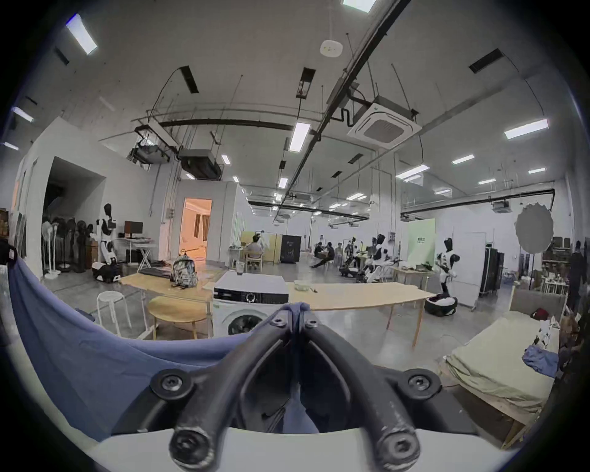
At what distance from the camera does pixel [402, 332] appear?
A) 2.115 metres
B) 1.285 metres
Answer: A
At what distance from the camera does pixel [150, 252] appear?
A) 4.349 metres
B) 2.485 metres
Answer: A
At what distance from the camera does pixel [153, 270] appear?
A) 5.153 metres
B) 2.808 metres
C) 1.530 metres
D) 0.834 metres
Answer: C
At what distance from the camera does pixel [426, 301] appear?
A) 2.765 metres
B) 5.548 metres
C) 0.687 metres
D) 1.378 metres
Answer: A
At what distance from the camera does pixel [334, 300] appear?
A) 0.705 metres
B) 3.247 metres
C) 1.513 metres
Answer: C
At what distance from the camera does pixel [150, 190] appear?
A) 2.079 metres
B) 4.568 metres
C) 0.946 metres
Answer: B
